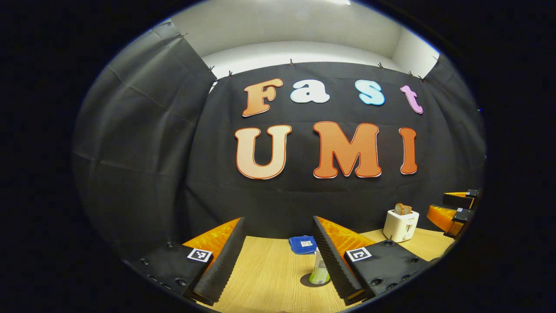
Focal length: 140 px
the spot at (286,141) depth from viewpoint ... 701 millimetres
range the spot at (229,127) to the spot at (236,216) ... 620 millimetres
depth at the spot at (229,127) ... 847 millimetres
